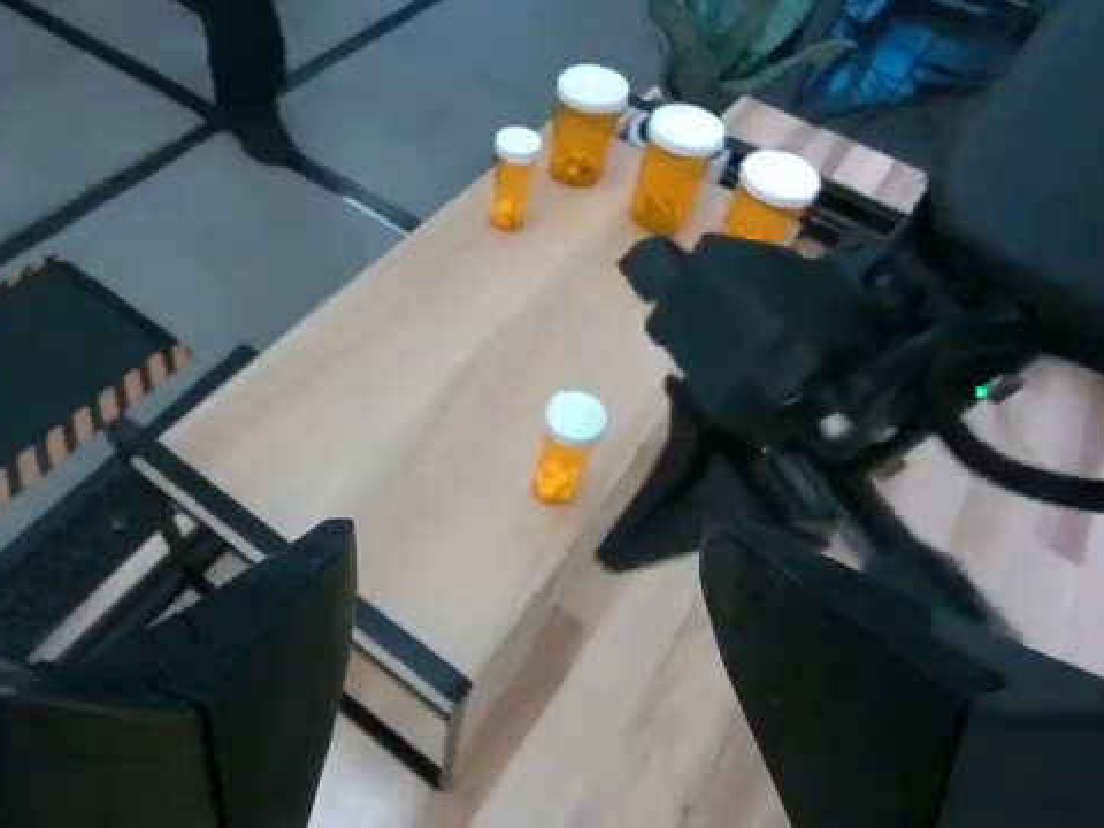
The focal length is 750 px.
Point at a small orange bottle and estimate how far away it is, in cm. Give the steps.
Location: (516, 139)
Edges: (513, 229), (519, 128)
Size in the image = √((519 - 513)² + (229 - 128)²) = 101 px
True size ≈ 6.3 cm
Distance = focal length · true size / size in the image = 750 · 6.3 / 101 = 46.8 cm
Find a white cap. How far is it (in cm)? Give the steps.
Location: (594, 88)
Edges: (557, 89), (629, 89)
Size in the image = 629 - 557 = 72 px
True size ≈ 4.6 cm
Distance = focal length · true size / size in the image = 750 · 4.6 / 72 = 47.9 cm
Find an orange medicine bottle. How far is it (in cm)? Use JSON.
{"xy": [573, 412], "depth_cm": 32.7}
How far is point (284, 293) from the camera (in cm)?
176.8
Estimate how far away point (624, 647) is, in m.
0.48
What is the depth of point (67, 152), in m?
2.02
